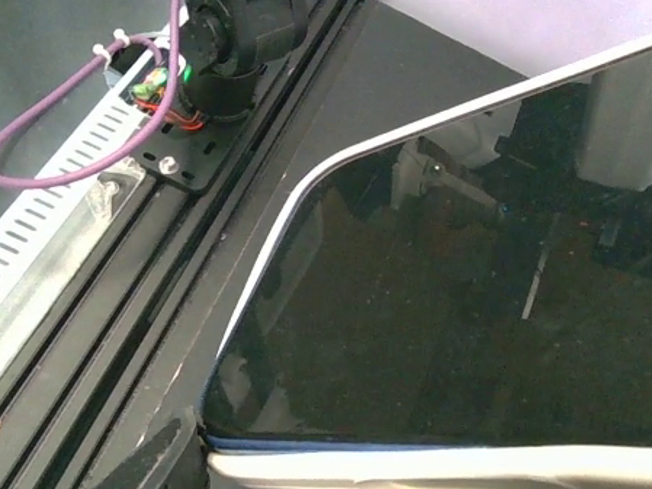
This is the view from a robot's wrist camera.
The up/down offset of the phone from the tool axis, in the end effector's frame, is 24 millimetres up.
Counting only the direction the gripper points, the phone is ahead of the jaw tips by 7 millimetres.
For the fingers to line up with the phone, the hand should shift 28 millimetres right.
